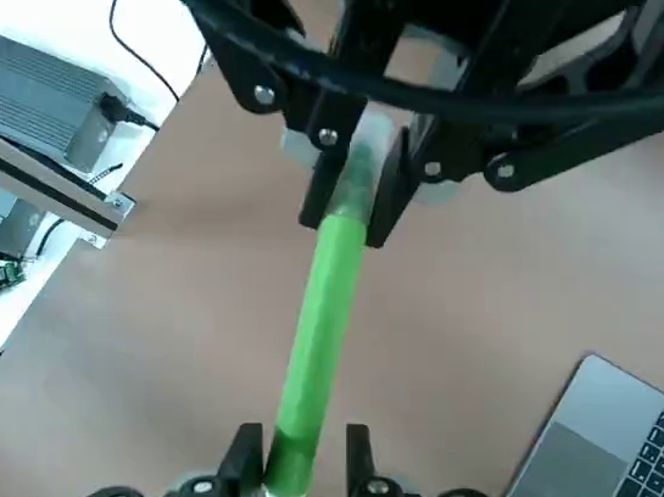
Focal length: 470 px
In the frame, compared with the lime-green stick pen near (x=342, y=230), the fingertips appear lower.
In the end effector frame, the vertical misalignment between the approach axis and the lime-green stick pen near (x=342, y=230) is 2.8 in up.
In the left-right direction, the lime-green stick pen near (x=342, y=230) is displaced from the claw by 0.5 in to the right.
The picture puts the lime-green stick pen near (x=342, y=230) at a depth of 5.6 in.
